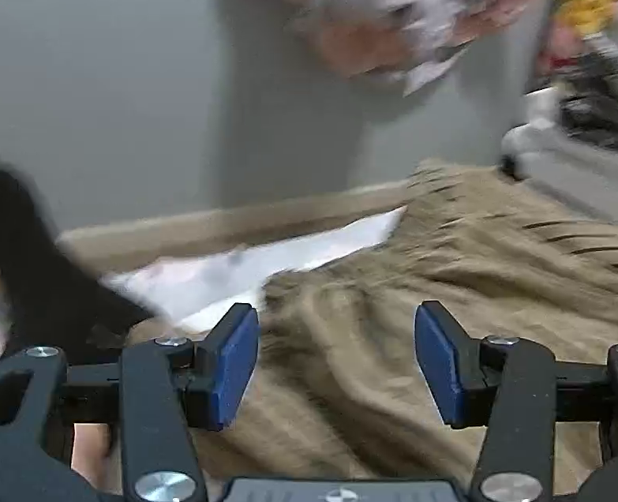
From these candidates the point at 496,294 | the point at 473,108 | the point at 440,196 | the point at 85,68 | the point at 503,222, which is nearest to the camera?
the point at 496,294

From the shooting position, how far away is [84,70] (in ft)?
3.389

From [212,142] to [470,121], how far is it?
0.939 metres

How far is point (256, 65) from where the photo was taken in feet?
4.119

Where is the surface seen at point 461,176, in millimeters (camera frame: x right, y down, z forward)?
(108, -52, 399)

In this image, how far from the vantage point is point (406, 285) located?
0.927 feet

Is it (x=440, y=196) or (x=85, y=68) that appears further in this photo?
(x=85, y=68)

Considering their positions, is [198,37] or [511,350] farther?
[198,37]

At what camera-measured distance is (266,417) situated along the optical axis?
0.225 m

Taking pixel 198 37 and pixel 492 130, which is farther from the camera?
pixel 492 130

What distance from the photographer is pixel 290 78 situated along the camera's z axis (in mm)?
1328

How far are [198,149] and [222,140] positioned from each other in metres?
0.062

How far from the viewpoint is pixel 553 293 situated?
27.3 centimetres

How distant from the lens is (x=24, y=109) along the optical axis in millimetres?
1001

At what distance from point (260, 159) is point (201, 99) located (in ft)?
0.799

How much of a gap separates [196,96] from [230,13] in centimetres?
19.7

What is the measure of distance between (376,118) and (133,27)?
75.1 centimetres

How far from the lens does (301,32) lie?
3.758ft

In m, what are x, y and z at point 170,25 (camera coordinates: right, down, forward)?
(-0.286, -0.449, 1.089)

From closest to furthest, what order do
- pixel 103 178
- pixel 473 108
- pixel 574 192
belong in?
pixel 574 192, pixel 103 178, pixel 473 108

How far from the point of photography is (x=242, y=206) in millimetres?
1458

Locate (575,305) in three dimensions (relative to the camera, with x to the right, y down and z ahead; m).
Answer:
(0.133, 0.031, 0.269)

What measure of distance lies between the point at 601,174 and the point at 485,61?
1.430 metres
